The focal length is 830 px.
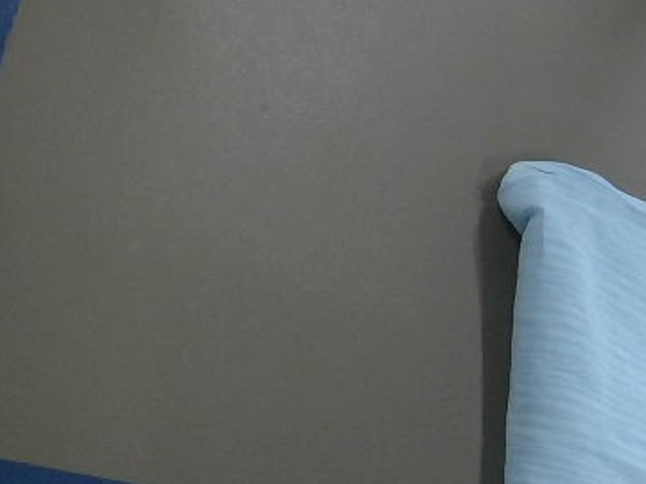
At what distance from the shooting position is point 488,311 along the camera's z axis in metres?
0.363

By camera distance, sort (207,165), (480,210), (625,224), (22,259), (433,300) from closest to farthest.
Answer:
(22,259) < (207,165) < (433,300) < (480,210) < (625,224)

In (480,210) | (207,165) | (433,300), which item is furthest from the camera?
(480,210)

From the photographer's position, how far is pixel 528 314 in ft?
1.174

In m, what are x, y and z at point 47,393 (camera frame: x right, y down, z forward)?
(-0.085, 0.047, 0.255)

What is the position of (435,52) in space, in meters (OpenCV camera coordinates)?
(0.051, -0.087, 0.385)

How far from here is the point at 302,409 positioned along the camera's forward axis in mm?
302

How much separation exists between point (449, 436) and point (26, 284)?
172mm

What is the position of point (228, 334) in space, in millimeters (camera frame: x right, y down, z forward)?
(-33, 32, 294)

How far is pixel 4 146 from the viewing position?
0.870 ft

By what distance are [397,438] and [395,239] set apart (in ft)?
0.255

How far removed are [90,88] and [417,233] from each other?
14.6cm

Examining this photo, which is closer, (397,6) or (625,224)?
(397,6)

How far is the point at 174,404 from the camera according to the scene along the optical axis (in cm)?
27.7

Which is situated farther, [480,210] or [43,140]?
[480,210]

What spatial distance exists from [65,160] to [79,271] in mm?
39

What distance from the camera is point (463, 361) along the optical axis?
1.145 feet

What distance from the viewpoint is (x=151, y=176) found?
29.2cm

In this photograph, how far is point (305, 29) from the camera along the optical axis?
0.347m

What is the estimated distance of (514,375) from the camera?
35.3 centimetres

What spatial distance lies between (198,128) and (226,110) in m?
0.016

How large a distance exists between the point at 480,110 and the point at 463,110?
0.010m

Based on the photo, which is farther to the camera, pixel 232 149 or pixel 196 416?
pixel 232 149
